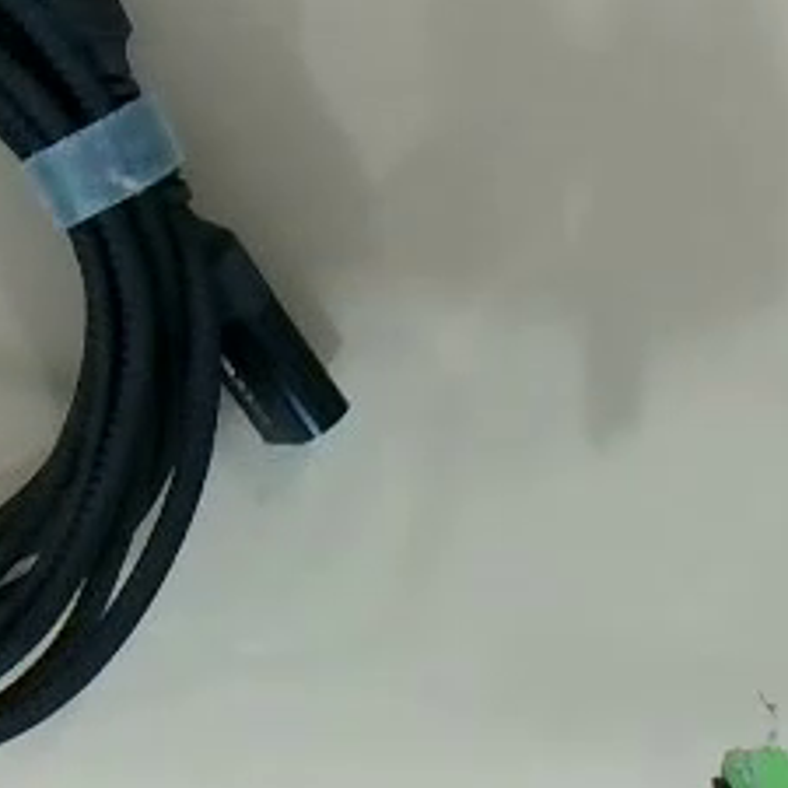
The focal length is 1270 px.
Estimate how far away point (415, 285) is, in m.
0.189
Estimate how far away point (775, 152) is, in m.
0.187
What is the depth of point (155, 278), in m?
0.165
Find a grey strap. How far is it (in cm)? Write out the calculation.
Pixel: (124, 155)
Opposite edges: (44, 196), (167, 130)
Apparent size = √((167 − 44)² + (196 − 130)²) = 140 px
Physical size ≈ 1.8 cm
Depth = focal length × physical size / apparent size = 1270 × 1.8 / 140 = 16.3 cm
